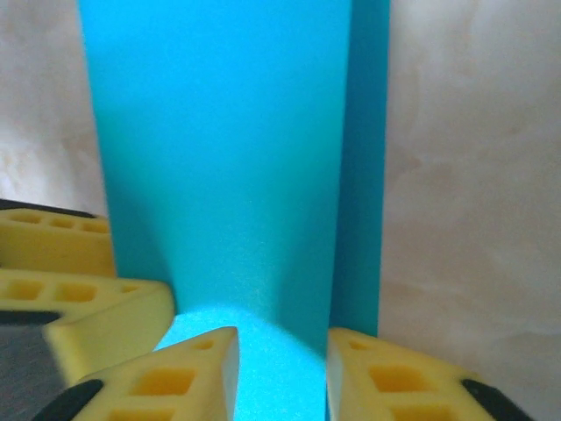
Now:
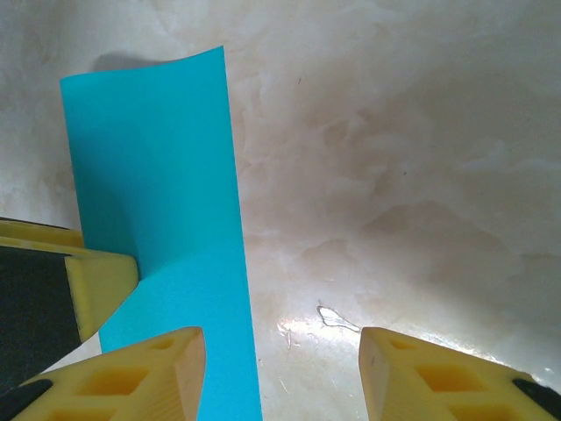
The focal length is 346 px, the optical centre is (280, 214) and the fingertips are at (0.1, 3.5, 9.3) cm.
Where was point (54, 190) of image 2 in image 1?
[77, 157]
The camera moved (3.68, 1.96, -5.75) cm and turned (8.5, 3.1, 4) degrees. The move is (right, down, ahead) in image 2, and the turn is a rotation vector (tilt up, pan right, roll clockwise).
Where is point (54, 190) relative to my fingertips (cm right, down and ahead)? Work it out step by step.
Same point in image 1: (77, 157)
Lens distortion: small
Without the rotation = (77, 157) rotated by (-8.5, -3.1, -4) degrees = (51, 223)
Parallax in y = 223 − 190 = 33 px
Pixels from centre = 223 − 214 = 9 px
Depth = (focal length × move down − pixels from centre × move ahead) / parallax = (346 × 1.96 − 9 × (-5.75)) / 33 = (678.16 − (-51.75)) / 33 = 729.91 / 33 = 22.1 cm
Right of the camera ≈ -14.6 cm
Down from the camera ≈ -1.5 cm
From the fingertips = (right, down, depth) − fingertips = (-14.6, -1.5, 22.1) − (0.1, 3.5, 9.3) = (-14.7, -5.0, 12.8) cm
Between the fingers? no
